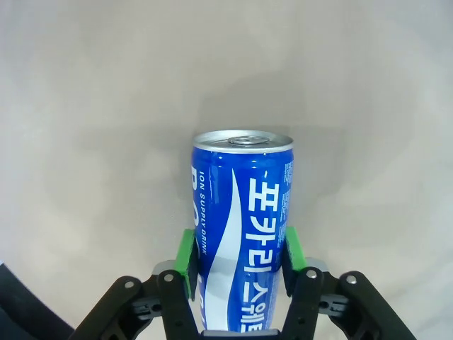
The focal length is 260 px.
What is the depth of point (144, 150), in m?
0.163
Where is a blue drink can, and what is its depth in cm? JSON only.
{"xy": [241, 166], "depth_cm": 10.5}
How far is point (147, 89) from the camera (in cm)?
15.0
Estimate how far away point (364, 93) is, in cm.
14.0
